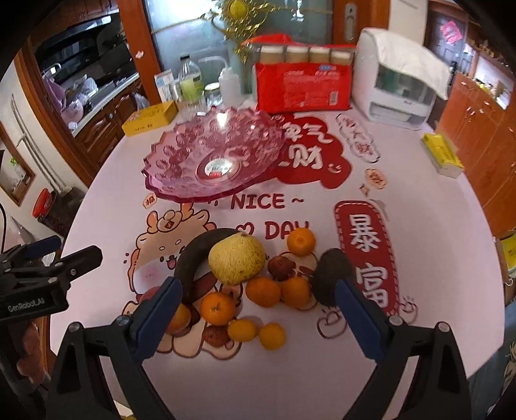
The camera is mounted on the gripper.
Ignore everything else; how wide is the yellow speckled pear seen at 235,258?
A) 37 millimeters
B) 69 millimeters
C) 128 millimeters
B

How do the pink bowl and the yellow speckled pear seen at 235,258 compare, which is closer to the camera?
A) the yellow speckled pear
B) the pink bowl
A

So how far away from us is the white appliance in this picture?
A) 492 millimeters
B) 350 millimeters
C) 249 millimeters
B

